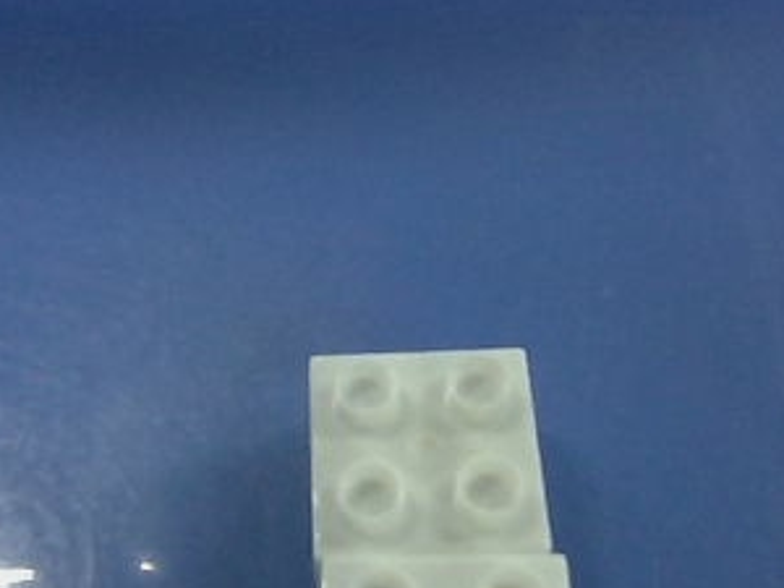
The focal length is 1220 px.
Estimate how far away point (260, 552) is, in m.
0.183
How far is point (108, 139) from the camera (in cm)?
22.9
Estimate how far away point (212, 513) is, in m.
0.187
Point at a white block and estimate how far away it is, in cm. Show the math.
Pixel: (424, 440)
Edges: (311, 456), (536, 450)
Apparent span = √((536 - 311)² + (456 - 450)²) = 225 px
Actual span ≈ 3.1 cm
Distance from the camera = focal length × actual span / apparent span = 1220 × 3.1 / 225 = 16.8 cm
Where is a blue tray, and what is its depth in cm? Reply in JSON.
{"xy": [58, 100], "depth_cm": 23.4}
